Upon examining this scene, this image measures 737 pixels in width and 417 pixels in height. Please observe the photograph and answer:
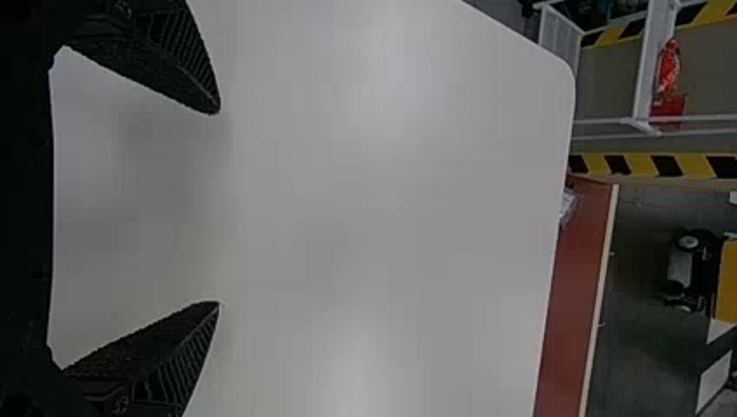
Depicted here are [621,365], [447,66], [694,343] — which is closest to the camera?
[447,66]

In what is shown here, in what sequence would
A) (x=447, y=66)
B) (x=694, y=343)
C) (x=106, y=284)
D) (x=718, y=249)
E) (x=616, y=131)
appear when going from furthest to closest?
1. (x=694, y=343)
2. (x=718, y=249)
3. (x=616, y=131)
4. (x=447, y=66)
5. (x=106, y=284)

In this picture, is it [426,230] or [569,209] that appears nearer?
[426,230]

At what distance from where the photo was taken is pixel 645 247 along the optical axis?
307.5cm

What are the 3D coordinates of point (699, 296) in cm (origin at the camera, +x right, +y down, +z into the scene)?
(306.5, 82.8, 345.2)

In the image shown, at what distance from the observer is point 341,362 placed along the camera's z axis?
276mm

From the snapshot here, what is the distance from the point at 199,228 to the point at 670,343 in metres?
5.00

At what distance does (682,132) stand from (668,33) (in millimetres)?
396

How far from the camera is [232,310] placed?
0.22 m

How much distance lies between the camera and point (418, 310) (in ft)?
1.04

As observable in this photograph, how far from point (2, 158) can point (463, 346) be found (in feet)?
1.17

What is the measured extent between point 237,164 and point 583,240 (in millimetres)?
2543

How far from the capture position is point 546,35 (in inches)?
66.63

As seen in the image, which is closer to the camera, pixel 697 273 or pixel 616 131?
pixel 616 131

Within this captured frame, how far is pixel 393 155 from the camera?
284 mm

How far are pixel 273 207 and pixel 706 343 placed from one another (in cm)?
668.1

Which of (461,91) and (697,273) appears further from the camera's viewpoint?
(697,273)

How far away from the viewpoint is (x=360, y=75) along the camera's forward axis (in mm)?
260

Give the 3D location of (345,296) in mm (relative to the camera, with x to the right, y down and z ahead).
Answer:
(-17, 64, 271)

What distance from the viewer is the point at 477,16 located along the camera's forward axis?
32.2 centimetres

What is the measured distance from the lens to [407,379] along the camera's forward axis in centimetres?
31.9

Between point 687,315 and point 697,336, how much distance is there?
2.276 ft

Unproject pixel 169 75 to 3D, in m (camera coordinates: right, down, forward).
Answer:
(-0.079, -0.052, 0.149)
